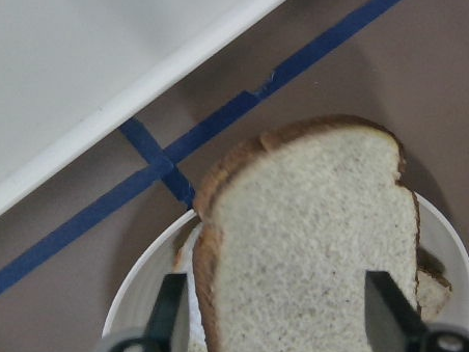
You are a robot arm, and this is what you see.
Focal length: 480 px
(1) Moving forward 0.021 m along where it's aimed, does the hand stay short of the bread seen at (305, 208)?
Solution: yes
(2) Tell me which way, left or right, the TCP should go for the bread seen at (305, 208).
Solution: Looks like right.
